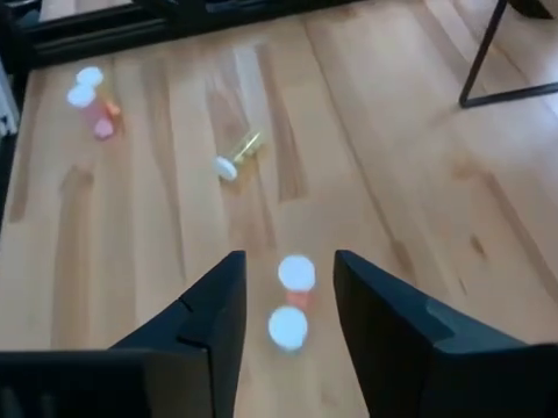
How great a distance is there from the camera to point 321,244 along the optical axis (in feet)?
1.14

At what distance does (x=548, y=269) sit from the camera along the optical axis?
32.2 cm

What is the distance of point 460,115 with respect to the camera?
0.41 metres

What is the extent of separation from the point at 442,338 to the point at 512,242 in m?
0.33

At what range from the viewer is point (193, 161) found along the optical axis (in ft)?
1.31

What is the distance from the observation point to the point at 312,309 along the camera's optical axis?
319mm

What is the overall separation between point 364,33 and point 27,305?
1.581 feet

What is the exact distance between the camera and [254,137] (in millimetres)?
400

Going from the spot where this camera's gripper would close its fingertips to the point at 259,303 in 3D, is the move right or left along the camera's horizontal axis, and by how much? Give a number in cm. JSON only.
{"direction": "left", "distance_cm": 2.3}

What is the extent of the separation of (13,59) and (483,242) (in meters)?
0.58

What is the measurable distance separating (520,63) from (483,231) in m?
0.23

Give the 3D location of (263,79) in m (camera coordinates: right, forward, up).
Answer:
(-0.019, 0.452, 0.155)

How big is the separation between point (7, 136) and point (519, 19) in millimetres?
639

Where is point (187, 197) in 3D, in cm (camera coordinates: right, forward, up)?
(-9.2, 37.8, 1.1)

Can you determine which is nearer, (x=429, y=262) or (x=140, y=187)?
(x=429, y=262)

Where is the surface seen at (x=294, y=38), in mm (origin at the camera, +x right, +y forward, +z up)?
(20, 484, 219)

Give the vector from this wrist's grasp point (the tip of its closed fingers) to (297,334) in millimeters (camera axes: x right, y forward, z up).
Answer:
(6, 141, -66)

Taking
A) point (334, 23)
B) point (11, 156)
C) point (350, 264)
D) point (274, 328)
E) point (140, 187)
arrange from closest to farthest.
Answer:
1. point (350, 264)
2. point (274, 328)
3. point (140, 187)
4. point (11, 156)
5. point (334, 23)

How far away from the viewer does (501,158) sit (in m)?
0.38

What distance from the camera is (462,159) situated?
37.9 centimetres

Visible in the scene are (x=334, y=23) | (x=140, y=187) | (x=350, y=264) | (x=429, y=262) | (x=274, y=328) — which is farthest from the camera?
(x=334, y=23)

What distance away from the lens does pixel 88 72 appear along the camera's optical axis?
1.274 feet

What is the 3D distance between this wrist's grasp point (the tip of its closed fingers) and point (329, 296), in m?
0.22

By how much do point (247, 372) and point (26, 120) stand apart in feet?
1.30

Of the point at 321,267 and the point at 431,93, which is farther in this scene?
the point at 431,93

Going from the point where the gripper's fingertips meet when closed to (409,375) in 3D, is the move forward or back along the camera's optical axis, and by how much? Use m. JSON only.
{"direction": "back", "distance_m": 0.044}
